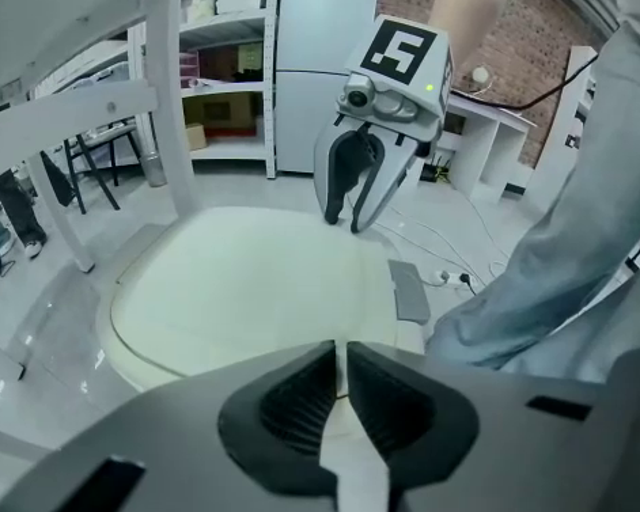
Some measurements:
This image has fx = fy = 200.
Question: How much greater is the camera distance to the point at x=506, y=175 than to the point at x=265, y=53, in meters? Return JSON.
Answer: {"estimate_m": 0.483}

Question: Could you estimate how far the point at x=184, y=165 is from the camera, in meters? Return JSON.
Answer: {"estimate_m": 0.332}

Question: Work out how far the fridge at x=326, y=53 is from the camera's viewpoint. Measure in meters. Return JSON.
Answer: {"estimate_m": 0.846}

Question: Please identify which of the point at x=261, y=201 and the point at x=500, y=190 is nearest the camera. Return JSON.
Answer: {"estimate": "point at x=261, y=201"}

Question: please estimate depth for the point at x=470, y=76
Measure in meters. Return JSON.
Answer: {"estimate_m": 1.140}

Question: Find the depth of the point at x=443, y=194. Measure in meters. Return JSON.
Answer: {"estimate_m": 1.367}

Question: Between the fridge at x=326, y=53 and the point at x=184, y=165, how far is it, in meters? Return JSON.
Answer: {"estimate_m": 1.135}

